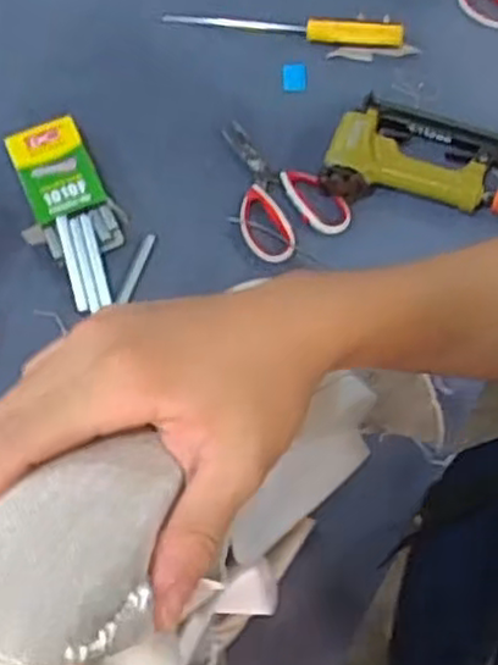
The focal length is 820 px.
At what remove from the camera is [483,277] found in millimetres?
406

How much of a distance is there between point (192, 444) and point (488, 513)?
31.9cm

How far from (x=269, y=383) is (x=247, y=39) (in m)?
0.765

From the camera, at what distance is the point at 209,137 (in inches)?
36.89

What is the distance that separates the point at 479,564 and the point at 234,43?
2.277 ft

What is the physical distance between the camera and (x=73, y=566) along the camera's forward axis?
251 millimetres

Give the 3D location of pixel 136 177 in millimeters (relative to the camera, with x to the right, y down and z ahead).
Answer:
(-119, -167, 906)

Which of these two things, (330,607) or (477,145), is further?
(477,145)

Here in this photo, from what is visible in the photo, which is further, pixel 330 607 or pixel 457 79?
pixel 457 79

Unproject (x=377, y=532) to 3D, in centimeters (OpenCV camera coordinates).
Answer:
(12.0, 18.6, 75.3)

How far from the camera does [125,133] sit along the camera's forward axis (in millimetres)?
928

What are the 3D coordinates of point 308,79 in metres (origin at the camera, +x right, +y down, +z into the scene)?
(0.071, -0.295, 0.964)

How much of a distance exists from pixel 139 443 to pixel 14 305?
61.2 centimetres

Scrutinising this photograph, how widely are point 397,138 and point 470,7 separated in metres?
0.212

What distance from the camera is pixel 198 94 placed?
3.100 ft

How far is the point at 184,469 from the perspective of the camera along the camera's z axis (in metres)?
0.308

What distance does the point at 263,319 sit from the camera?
0.331 meters

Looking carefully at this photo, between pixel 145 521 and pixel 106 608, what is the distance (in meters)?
0.039

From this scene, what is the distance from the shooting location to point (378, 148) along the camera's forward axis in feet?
2.903

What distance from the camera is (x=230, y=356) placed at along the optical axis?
0.316 meters
